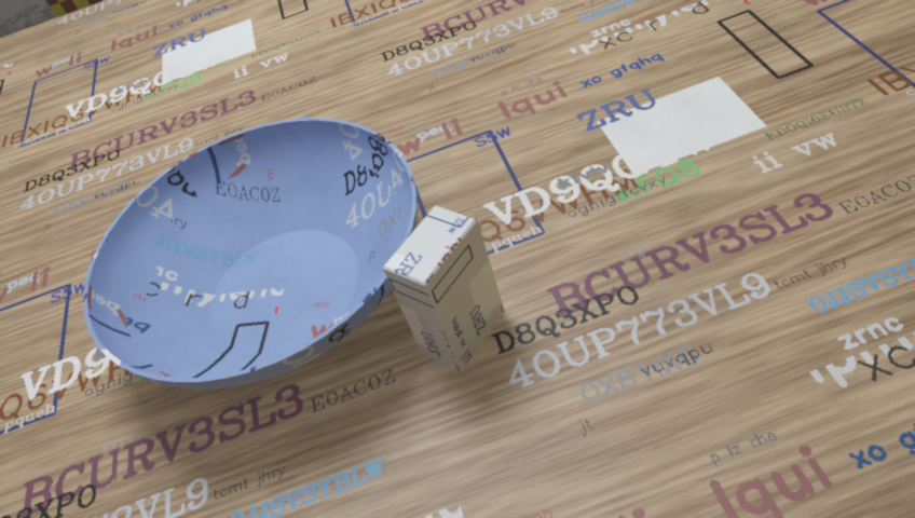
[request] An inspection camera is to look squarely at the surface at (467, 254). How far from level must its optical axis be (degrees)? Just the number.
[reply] 0
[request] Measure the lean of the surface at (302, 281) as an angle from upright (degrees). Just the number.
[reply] 90
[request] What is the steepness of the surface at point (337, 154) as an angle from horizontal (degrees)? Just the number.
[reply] 53
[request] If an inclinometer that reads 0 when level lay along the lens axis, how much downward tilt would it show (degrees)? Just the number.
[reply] 47
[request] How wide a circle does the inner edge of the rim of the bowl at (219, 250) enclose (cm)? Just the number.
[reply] 13.6
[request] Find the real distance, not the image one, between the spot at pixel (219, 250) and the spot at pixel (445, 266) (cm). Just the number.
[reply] 14.2
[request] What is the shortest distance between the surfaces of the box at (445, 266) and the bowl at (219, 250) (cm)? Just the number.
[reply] 0.6
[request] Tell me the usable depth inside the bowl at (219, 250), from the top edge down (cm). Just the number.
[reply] 3.6
